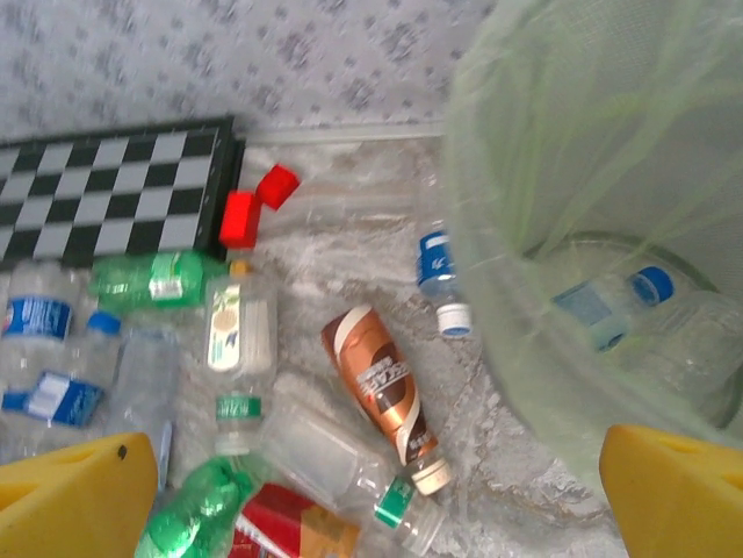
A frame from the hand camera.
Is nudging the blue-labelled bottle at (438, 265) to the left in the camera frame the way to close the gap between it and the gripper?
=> Yes
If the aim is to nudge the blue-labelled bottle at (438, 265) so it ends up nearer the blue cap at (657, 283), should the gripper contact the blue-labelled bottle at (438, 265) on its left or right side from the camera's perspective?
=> Left
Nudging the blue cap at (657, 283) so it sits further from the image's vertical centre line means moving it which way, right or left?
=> Right
